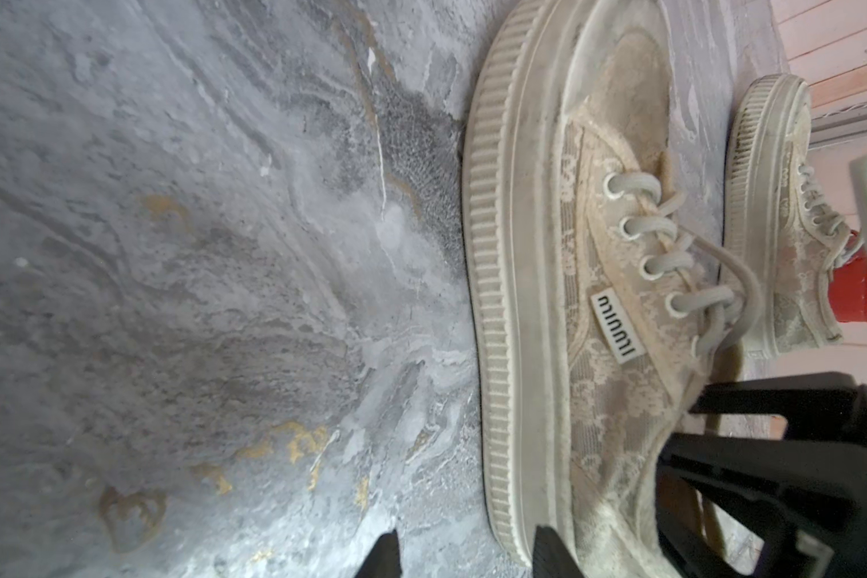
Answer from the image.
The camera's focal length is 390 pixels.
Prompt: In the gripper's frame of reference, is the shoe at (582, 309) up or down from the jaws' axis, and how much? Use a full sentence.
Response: On the wrist cam picture, the shoe at (582, 309) is away from where the fingers aim, vertically, by 3.1 centimetres up.

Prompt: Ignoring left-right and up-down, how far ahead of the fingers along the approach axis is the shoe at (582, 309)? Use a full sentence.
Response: The shoe at (582, 309) lies ahead of the gripper tips, along the gripper axis, by 6.3 centimetres.

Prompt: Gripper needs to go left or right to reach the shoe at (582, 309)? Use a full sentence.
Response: Compared with the jaws, the shoe at (582, 309) is off to the right.

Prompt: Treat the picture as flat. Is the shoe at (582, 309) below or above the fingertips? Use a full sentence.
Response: In the picture, the shoe at (582, 309) is above the fingertips.

